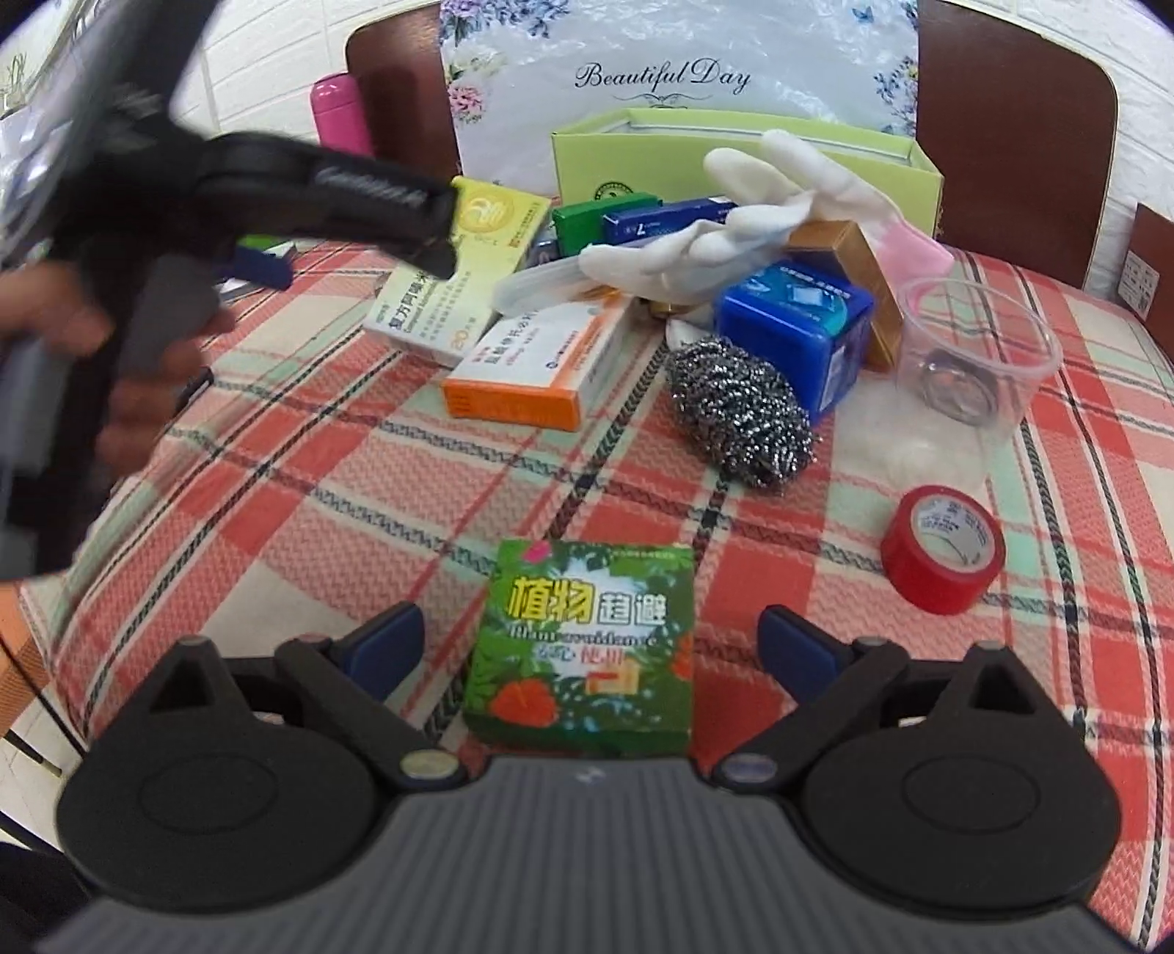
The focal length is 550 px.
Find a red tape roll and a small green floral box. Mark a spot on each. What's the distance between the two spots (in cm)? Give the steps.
Red tape roll: at (935, 574), depth ≈ 14.9 cm
Small green floral box: at (585, 637), depth ≈ 14.1 cm
Offset in the image plane ≈ 11.4 cm
Depth offset = 14.9 - 14.1 = 0.8 cm
Total distance = sqrt(offset in the image plane^2 + depth offset^2) = sqrt(11.4^2 + 0.8^2) = 11.4 cm
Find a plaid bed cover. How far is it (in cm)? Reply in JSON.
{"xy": [320, 492], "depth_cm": 22.2}
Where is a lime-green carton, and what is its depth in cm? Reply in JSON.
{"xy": [625, 150], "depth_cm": 33.6}
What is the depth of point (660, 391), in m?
0.253
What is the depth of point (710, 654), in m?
0.156
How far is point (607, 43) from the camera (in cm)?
40.3
